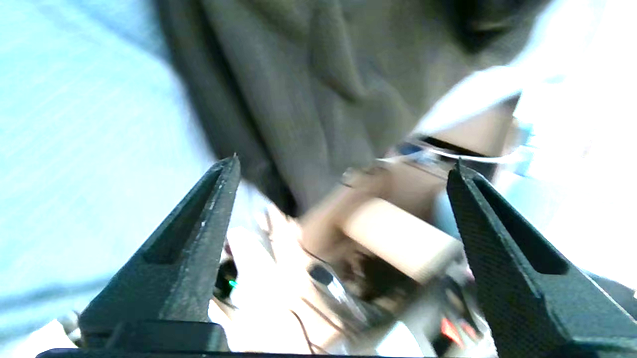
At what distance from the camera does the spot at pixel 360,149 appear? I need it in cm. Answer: 31.2 centimeters
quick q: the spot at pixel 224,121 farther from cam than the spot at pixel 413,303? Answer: No
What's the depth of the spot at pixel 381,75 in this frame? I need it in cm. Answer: 29.5 centimeters
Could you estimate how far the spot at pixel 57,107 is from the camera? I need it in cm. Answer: 17.9 centimeters
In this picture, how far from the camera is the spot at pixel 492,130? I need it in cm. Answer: 112.8 centimeters
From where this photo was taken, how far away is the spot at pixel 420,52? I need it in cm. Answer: 31.2 centimeters
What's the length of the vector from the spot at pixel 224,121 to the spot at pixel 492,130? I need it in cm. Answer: 114.1 centimeters
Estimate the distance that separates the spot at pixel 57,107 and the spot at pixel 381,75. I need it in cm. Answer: 24.0 centimeters
